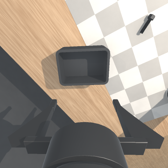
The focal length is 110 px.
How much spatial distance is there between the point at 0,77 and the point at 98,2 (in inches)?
18.29

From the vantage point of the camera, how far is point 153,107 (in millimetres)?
363

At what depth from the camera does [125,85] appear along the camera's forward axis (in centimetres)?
33.1

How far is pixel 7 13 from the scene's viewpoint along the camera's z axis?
10.03 inches

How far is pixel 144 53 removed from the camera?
11.46 inches

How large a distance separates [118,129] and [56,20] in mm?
394

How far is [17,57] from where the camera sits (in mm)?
298

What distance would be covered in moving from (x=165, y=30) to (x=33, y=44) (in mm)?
328

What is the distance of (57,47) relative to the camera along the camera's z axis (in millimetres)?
286

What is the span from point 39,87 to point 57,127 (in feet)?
0.820

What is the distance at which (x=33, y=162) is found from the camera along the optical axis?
38.8 cm

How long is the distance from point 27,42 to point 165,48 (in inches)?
13.85

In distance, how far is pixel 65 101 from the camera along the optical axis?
1.166ft

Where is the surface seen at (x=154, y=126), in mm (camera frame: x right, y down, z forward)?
(247, 149, 397)

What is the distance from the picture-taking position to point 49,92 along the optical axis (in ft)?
1.126

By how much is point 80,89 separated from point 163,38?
0.823 ft

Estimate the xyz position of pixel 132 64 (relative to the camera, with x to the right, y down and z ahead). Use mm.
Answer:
(132, -53, 303)

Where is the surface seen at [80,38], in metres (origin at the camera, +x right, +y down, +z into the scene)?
(-0.008, -0.112, 0.278)
